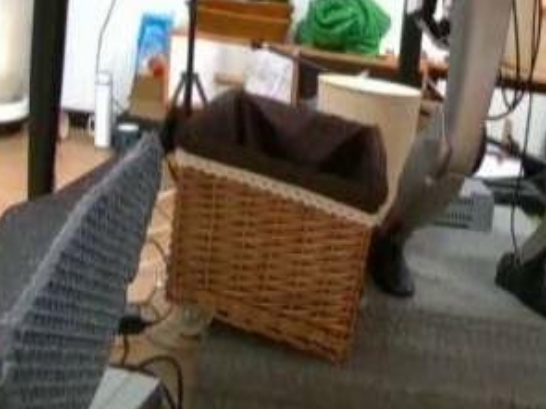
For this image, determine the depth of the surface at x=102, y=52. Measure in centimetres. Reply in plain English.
Seen from the camera, the surface at x=102, y=52 lies at a depth of 259.3 centimetres.
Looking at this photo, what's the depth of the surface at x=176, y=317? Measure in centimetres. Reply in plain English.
The surface at x=176, y=317 appears at a camera distance of 125.5 centimetres.
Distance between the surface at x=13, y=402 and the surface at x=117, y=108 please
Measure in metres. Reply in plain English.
Going straight from the surface at x=13, y=402 to the surface at x=117, y=108 covers 2.611 metres.
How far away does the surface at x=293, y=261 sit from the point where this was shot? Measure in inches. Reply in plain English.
Seen from the camera, the surface at x=293, y=261 lies at a depth of 35.8 inches.
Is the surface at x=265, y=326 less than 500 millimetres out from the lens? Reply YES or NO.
NO
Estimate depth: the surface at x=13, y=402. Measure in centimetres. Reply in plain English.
The surface at x=13, y=402 is at a depth of 7.7 centimetres.
